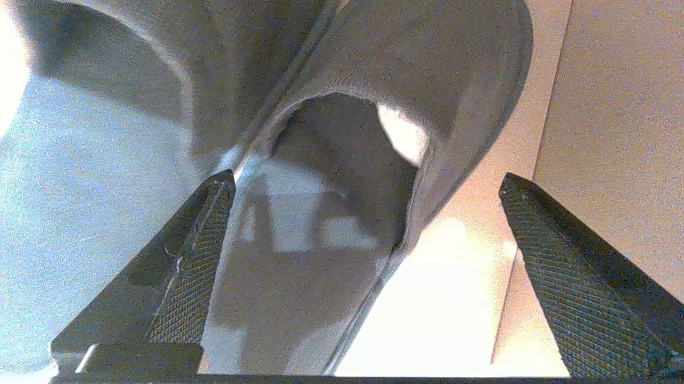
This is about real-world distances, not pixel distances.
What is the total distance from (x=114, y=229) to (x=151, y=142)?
4.9cm

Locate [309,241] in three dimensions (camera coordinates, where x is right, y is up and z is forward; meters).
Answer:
(-0.016, -0.022, 0.161)

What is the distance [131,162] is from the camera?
0.533 ft

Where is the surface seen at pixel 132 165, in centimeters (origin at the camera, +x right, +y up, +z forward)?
(-10.1, 1.3, 16.3)

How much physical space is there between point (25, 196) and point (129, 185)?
0.141 feet

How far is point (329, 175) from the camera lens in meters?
0.162

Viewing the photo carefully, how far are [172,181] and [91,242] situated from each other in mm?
50

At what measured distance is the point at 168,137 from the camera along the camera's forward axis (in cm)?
15.8

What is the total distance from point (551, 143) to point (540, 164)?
0.013m

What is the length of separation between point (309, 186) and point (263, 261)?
1.60 inches

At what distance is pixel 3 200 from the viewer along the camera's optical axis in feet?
0.515

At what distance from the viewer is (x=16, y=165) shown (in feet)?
0.502

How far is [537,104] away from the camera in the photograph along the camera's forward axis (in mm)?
194

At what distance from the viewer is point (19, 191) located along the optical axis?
155mm

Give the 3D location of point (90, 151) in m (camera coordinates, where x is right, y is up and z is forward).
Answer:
(-0.118, 0.020, 0.159)

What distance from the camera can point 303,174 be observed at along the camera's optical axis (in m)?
0.161

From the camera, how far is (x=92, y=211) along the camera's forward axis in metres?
0.166
